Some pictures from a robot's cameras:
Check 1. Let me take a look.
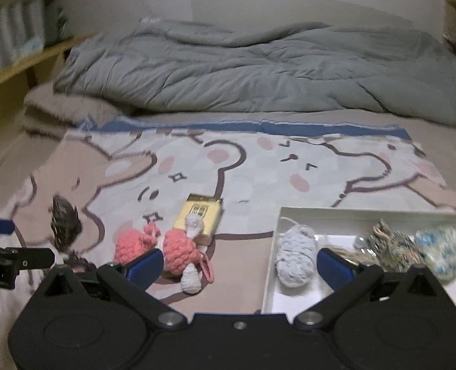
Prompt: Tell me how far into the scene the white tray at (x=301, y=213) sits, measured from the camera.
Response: approx. 293 millimeters

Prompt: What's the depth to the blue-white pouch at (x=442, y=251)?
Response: approx. 206 millimeters

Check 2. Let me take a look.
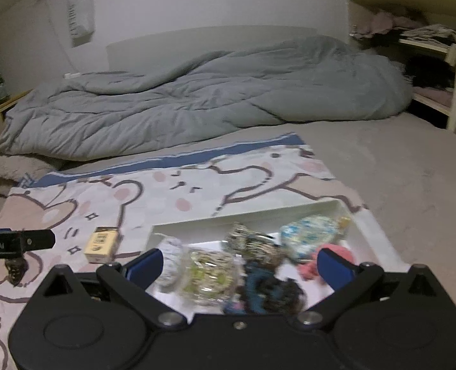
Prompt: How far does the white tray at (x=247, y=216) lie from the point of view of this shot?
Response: approx. 373 millimeters

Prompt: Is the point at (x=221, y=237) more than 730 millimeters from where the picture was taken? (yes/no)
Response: no

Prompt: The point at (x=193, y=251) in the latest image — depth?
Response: approx. 329 millimeters

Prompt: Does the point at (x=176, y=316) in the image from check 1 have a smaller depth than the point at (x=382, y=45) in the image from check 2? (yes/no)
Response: yes

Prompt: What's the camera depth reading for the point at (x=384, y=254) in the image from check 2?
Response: approx. 293 millimeters

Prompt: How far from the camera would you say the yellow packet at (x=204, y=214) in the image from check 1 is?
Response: approx. 327 millimeters

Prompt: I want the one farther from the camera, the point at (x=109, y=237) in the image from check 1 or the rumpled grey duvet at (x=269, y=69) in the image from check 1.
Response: the rumpled grey duvet at (x=269, y=69) in the image from check 1

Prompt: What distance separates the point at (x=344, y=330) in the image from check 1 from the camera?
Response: approx. 45 millimeters

